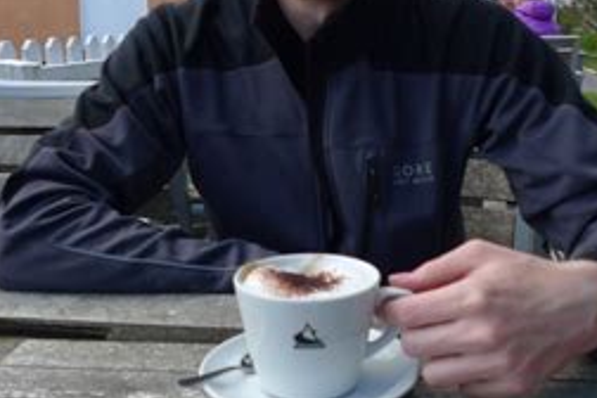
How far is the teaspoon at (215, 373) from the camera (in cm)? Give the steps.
Edge pixels: (177, 382), (252, 362)
Actual size parallel to the image plane ≈ 7.6 cm
Size in the image = sqrt((252 - 177)^2 + (382 - 362)^2) = 78 px
Focal length ≈ 830 px
Distance = focal length * actual size / size in the image = 830 * 7.6 / 78 = 80.9 cm
